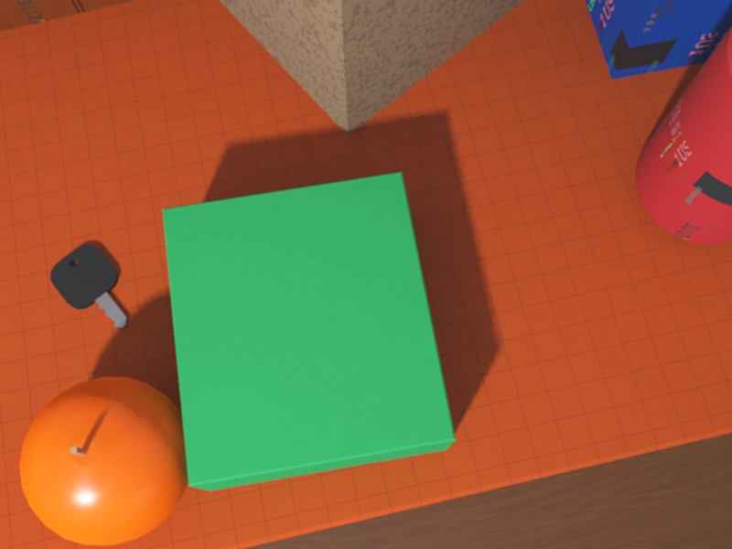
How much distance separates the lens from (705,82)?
30.9 centimetres

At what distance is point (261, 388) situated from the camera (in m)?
0.32

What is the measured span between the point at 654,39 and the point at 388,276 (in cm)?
18.2

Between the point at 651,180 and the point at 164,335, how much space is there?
0.24 metres

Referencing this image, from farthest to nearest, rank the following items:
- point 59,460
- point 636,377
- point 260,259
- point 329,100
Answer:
point 329,100 > point 636,377 > point 260,259 > point 59,460

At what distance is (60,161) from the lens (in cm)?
39.9

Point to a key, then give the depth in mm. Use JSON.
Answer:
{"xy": [88, 282], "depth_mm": 376}

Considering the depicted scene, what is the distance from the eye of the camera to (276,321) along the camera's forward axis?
0.33 meters

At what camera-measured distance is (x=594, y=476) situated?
109.7 centimetres

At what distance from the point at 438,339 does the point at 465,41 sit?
0.530ft

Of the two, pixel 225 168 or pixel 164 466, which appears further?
pixel 225 168

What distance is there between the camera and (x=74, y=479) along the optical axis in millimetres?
292

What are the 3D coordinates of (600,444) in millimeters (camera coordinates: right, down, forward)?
(106, 77, 355)

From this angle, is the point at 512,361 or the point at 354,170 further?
the point at 354,170

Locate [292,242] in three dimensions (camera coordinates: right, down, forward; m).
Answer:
(-0.032, -0.014, 0.338)

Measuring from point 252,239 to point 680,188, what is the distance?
7.49 inches

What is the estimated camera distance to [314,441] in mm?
312

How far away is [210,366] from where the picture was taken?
0.32 m
